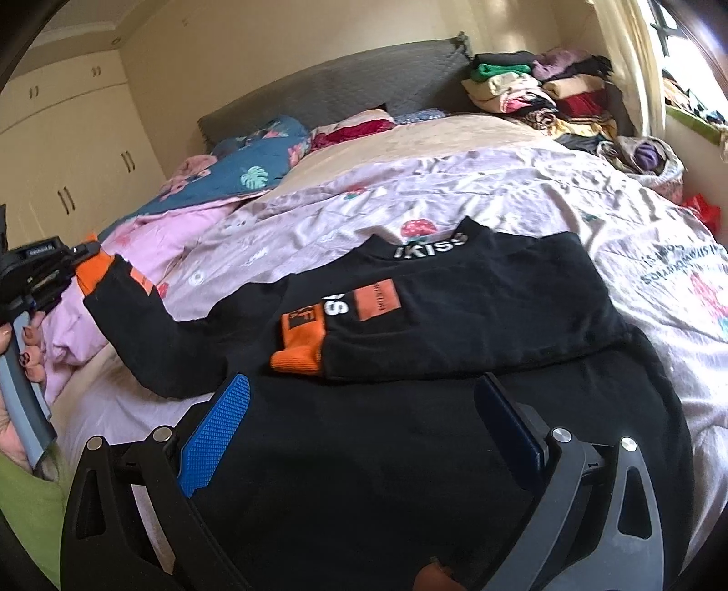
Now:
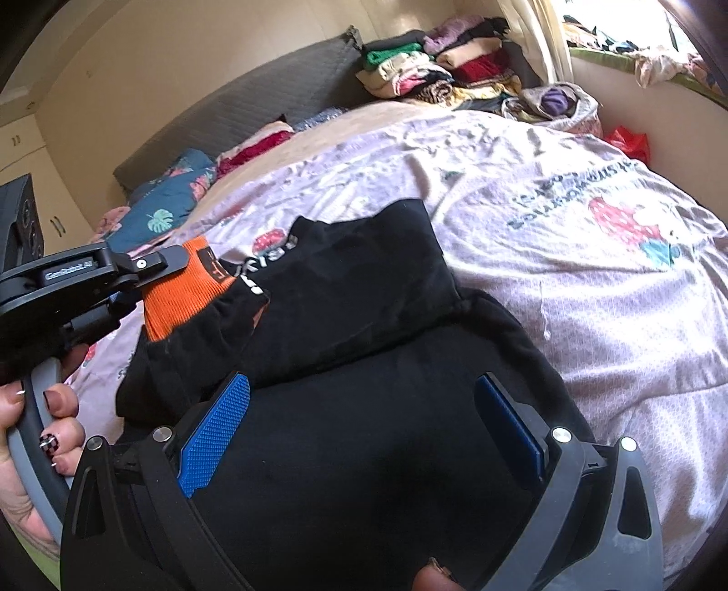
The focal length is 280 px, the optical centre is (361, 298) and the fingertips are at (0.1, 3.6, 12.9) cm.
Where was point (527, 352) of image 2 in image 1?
[664, 379]
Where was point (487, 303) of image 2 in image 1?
[643, 339]
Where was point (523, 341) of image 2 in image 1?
[661, 371]
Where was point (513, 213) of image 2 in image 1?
[643, 270]
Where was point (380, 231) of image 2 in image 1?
[554, 256]
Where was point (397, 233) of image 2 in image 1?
[573, 263]
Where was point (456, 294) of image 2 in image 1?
[624, 326]
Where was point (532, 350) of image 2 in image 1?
[666, 378]
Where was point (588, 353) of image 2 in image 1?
[690, 387]
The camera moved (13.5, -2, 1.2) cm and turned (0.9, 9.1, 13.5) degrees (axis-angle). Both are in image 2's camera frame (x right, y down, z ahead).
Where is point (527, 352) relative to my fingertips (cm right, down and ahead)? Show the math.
In image 1: (664, 379)
Lens distortion: too large to triangulate
Estimated depth: about 13.5 cm
Right of the camera: about 9.3 cm
Down from the camera: about 3.0 cm
Offset = (right, down, depth) - fingertips = (9.3, 3.0, 13.5) - (0.1, 3.6, 12.9) = (9.2, -0.6, 0.6) cm
Between the fingers? no
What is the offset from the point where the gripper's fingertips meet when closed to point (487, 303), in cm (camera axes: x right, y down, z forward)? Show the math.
In image 1: (643, 339)
Lens distortion: too large to triangulate
Estimated depth: about 16.7 cm
Right of the camera: about 8.0 cm
Down from the camera: about 0.3 cm
Offset = (right, down, depth) - fingertips = (8.0, 0.3, 16.7) - (0.1, 3.6, 12.9) = (7.9, -3.3, 3.8) cm
Between the fingers? no
